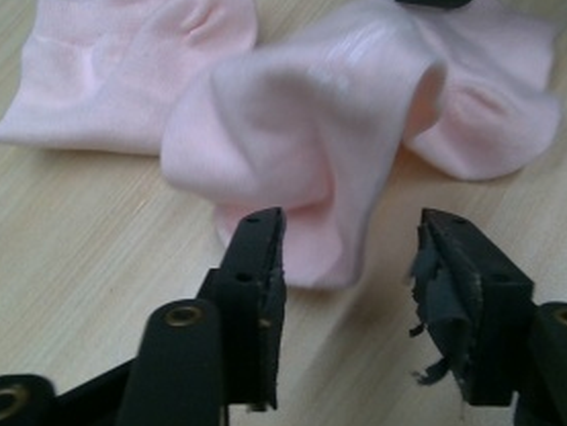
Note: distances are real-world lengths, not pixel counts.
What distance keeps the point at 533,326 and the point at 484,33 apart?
4.80 inches

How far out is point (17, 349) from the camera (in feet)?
0.495

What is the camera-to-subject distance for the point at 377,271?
0.134m

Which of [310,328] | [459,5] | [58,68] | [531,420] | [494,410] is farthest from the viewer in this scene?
[58,68]

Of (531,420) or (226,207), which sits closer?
(531,420)

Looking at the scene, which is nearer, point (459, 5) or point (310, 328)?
point (310, 328)

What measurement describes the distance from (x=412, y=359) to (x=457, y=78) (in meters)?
0.084

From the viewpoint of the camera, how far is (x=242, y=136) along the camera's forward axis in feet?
0.423

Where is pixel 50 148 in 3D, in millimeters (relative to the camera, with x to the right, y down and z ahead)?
(-93, -26, 185)

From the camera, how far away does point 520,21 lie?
156 millimetres

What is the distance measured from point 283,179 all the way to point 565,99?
0.329 ft

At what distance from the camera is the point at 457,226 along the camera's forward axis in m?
0.093

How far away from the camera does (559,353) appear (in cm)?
5.9

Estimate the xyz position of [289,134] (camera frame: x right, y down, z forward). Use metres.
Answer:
(0.002, -0.022, 0.126)

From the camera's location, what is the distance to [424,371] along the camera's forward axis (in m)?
0.119

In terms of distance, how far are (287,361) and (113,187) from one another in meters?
0.092

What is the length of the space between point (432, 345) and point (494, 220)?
1.70 inches

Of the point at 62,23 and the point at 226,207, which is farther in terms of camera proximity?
the point at 62,23

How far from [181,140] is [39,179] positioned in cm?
7.5

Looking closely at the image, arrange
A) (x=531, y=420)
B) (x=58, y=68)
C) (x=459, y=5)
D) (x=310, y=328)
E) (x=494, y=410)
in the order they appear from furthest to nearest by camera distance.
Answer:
(x=58, y=68), (x=459, y=5), (x=310, y=328), (x=494, y=410), (x=531, y=420)

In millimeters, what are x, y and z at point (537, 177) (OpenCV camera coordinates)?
(80, -11, 135)

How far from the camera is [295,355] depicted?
0.130 m

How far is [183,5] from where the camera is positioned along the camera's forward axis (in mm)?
165
